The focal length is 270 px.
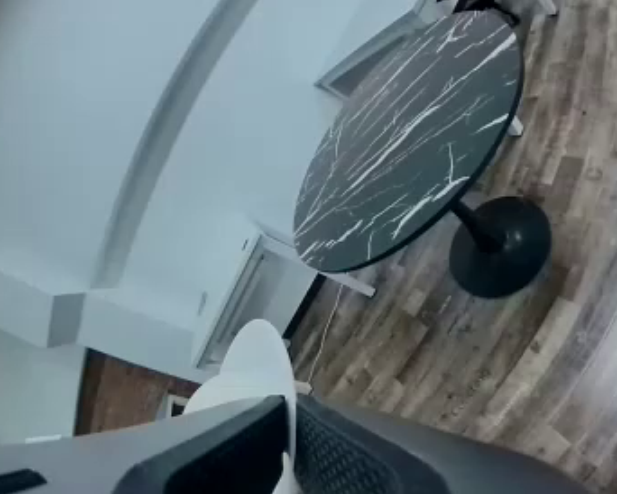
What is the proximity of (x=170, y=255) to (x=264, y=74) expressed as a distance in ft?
4.24

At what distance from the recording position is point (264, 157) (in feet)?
5.47

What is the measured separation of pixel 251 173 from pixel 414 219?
1.41 meters

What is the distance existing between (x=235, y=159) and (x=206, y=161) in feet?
0.58

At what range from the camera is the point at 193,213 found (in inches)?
63.99

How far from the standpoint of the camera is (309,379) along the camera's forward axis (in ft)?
5.63

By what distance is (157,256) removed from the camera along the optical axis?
1620 millimetres

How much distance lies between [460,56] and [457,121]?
20.2 cm

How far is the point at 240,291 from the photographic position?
133.8cm

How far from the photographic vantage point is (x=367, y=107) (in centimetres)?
80.2

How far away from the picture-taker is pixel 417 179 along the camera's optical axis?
0.47 metres

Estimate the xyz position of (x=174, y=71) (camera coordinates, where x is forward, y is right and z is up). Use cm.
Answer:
(128.6, -74.0, 99.7)

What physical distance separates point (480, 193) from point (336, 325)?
1.12 m

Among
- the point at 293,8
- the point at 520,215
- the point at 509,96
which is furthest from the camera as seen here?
the point at 293,8

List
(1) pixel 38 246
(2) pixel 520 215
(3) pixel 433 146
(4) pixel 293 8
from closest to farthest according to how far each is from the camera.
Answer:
(3) pixel 433 146, (2) pixel 520 215, (1) pixel 38 246, (4) pixel 293 8

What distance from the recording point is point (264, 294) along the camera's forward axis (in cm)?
198.4

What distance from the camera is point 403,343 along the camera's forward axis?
1.21 m

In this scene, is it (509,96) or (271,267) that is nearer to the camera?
(509,96)

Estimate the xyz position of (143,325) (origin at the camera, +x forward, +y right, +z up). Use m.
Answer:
(1.510, -1.037, -0.492)

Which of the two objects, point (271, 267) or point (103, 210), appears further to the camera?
point (271, 267)

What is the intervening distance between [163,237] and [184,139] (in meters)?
0.62

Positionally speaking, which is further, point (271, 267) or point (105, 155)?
point (271, 267)

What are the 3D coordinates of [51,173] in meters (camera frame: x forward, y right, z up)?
(1.202, -1.499, 0.446)
